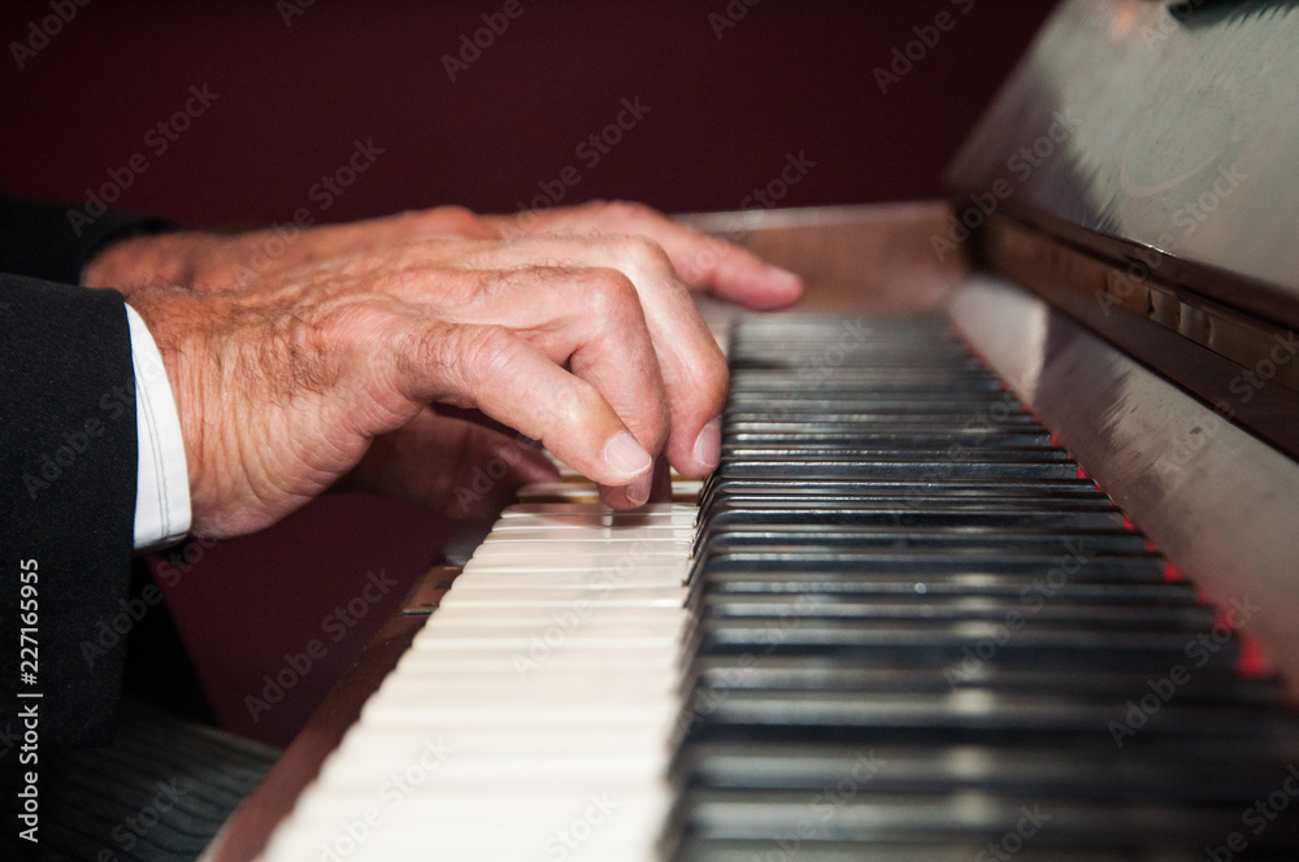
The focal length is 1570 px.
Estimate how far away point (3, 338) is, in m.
0.356
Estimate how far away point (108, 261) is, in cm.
56.8
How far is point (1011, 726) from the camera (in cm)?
28.2
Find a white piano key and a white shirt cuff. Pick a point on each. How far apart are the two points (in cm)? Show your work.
White piano key: pixel (568, 597), depth ≈ 34.0 cm
White shirt cuff: pixel (157, 445), depth ≈ 38.1 cm
Gap in the image plane ≈ 10.7 cm
Depth gap = 38.1 - 34.0 = 4.1 cm
Distance = √(gap in the image plane² + depth gap²) = √(10.7² + 4.1²) = 11.5 cm
